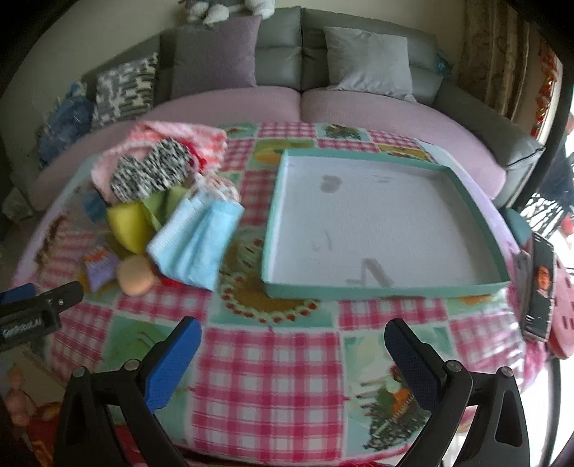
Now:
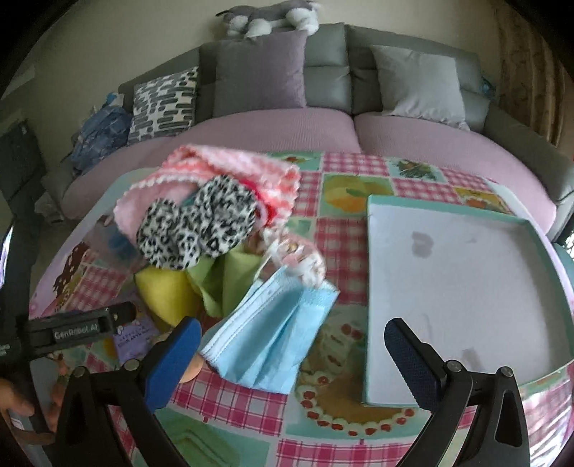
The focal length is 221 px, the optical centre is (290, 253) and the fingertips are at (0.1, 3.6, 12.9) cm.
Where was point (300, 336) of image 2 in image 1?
[214, 236]
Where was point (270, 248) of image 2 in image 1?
[198, 182]
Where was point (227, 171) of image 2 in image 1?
[172, 137]
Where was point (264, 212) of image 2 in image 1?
[197, 162]
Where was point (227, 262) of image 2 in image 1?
[169, 195]
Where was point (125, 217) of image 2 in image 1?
[99, 178]
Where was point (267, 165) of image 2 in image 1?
[201, 131]
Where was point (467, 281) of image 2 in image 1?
[372, 209]
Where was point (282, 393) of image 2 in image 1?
[207, 289]
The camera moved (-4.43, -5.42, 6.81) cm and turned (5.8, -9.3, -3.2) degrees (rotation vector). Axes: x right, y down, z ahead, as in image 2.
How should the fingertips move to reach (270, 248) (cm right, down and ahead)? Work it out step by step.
In image 1: (198, 182)
Lens distortion: too large to triangulate
Depth ≈ 16.3 cm
Right of the camera = (x - centre x) * depth / focal length = (270 - 290) * 16.3 / 221 = -1.5 cm
Down from the camera = (y - centre y) * depth / focal length = (248 - 253) * 16.3 / 221 = -0.4 cm
Offset = (right, down, depth) - fingertips = (-1.5, -0.4, 16.3) - (0.1, 3.6, 12.9) = (-1.6, -4.0, 3.4) cm
Between the fingers? no
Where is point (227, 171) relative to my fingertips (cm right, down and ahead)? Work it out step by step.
In image 1: (172, 137)
Lens distortion: too large to triangulate
Depth ≈ 18.3 cm
Right of the camera ≈ -5.7 cm
Down from the camera ≈ -7.4 cm
Offset = (right, down, depth) - fingertips = (-5.7, -7.4, 18.3) - (0.1, 3.6, 12.9) = (-5.8, -11.0, 5.4) cm
Between the fingers? no
